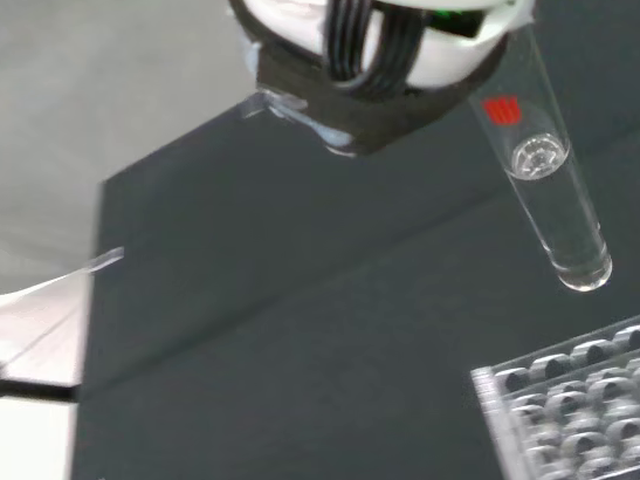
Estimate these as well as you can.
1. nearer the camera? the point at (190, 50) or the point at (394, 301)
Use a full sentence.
For the point at (190, 50) versus the point at (394, 301), closer to the camera is the point at (394, 301).
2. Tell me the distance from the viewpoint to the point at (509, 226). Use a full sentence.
In this image, the depth of the point at (509, 226) is roughly 0.571 metres.
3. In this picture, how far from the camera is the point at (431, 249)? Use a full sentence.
Seen from the camera, the point at (431, 249) lies at a depth of 0.597 metres.
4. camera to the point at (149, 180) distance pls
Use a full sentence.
Measured from the camera, the point at (149, 180) is 0.887 metres away.
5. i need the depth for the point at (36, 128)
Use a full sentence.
The estimated depth of the point at (36, 128) from the camera is 1.283 metres.
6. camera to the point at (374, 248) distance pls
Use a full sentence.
Looking through the camera, the point at (374, 248) is about 0.630 metres away.
